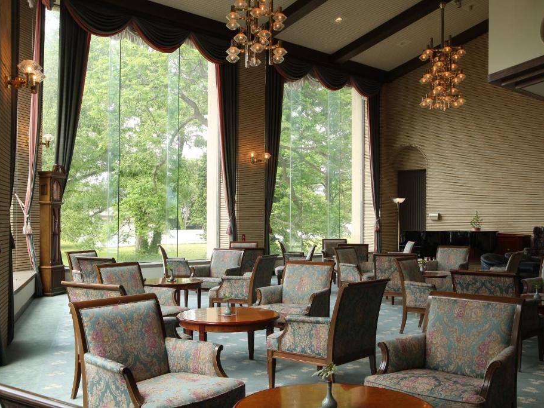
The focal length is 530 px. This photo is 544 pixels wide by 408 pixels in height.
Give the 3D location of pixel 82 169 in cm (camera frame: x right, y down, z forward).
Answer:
(-389, -71, 1094)

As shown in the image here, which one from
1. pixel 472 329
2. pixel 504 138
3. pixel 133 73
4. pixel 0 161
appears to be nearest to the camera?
pixel 472 329

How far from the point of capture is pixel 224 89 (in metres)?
11.8

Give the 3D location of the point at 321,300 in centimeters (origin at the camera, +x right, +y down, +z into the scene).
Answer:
(49, 95, 524)

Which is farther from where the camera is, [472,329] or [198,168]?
[198,168]

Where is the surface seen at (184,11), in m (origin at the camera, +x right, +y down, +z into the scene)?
(-1.80, -3.98, 11.00)

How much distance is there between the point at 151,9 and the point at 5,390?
10.4 metres

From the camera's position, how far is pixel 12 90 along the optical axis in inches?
240

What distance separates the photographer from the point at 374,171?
51.3ft

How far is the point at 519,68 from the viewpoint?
710 cm

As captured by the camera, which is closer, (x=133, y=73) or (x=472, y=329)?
(x=472, y=329)

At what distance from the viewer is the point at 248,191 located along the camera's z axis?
12.3m

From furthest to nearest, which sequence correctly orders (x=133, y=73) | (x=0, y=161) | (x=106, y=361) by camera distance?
(x=133, y=73), (x=0, y=161), (x=106, y=361)

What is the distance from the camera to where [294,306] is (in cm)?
557

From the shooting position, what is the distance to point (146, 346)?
11.1ft

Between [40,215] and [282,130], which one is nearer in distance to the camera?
[40,215]

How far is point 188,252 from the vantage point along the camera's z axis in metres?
12.1

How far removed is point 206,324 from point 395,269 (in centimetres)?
406

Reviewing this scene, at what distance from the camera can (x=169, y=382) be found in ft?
10.4

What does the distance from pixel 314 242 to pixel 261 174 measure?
10.9ft

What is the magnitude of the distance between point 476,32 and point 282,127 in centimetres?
572

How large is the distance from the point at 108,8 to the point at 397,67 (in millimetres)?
8822

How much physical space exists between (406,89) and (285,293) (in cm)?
1134
